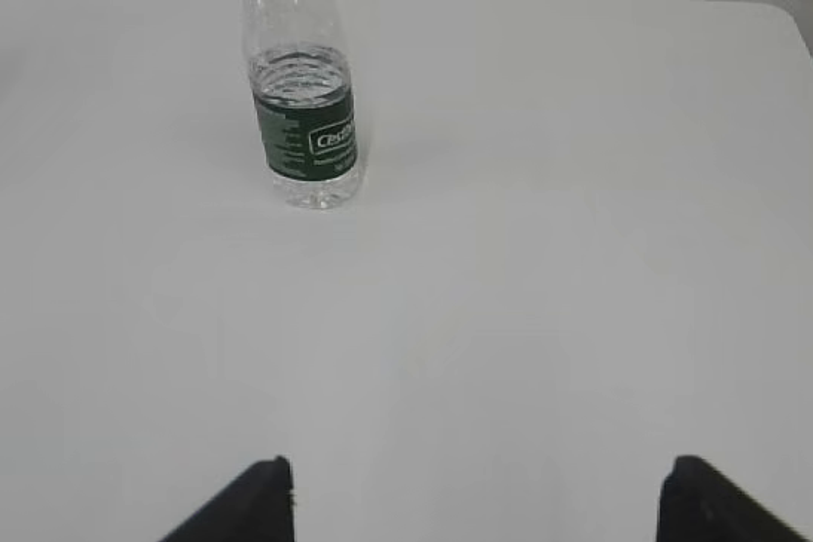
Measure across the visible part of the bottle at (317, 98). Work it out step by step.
Physical size ≈ 5.8 cm
Opposite edges: (256, 109), (352, 93)
Size in pixels = √((352 − 256)² + (109 − 93)²) = 97 px
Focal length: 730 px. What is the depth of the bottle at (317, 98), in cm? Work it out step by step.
Depth = focal length × physical size / size in pixels = 730 × 5.8 / 97 = 43.6 cm
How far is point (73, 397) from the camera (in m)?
0.387
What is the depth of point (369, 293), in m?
0.444
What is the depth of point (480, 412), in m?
0.392
